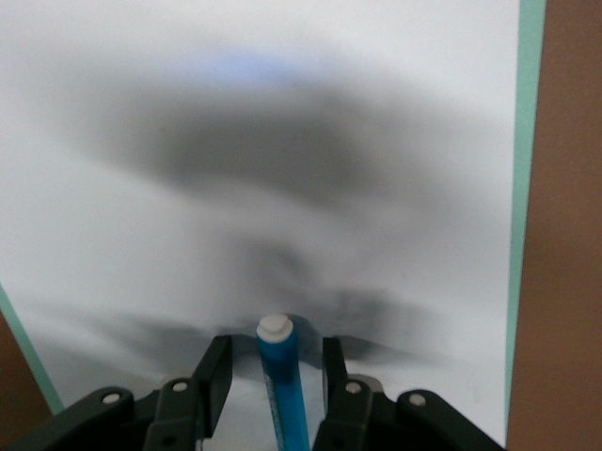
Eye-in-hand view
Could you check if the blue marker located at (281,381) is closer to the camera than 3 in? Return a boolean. false
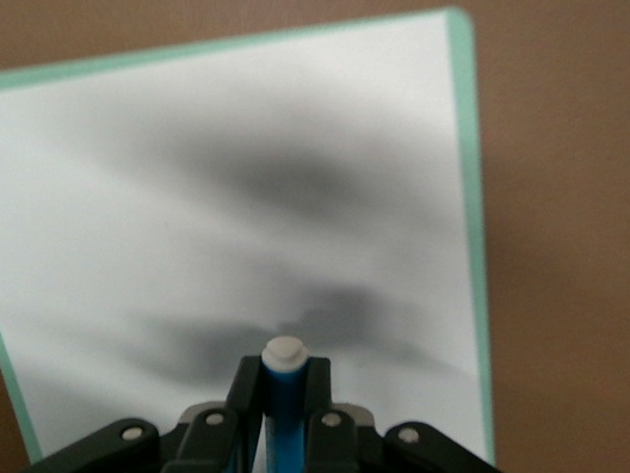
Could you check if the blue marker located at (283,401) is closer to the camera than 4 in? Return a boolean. false
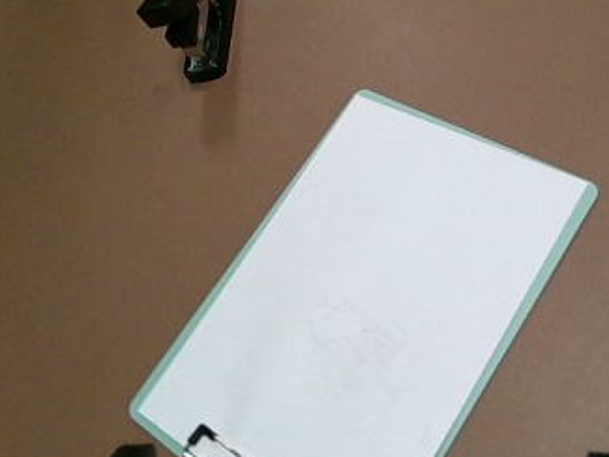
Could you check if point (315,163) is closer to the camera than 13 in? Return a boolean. false
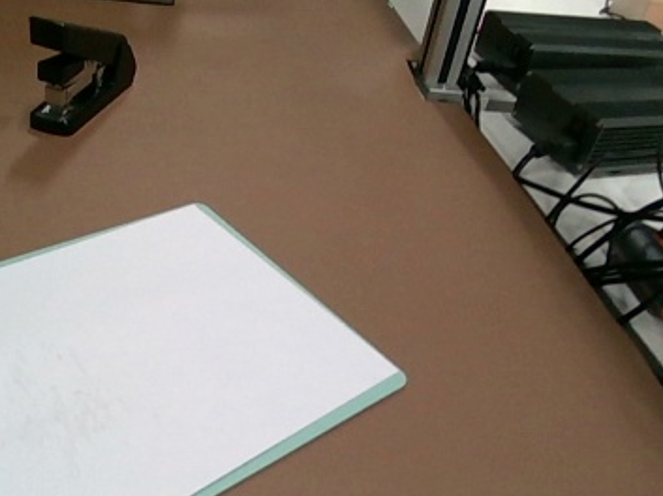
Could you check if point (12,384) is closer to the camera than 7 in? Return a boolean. false
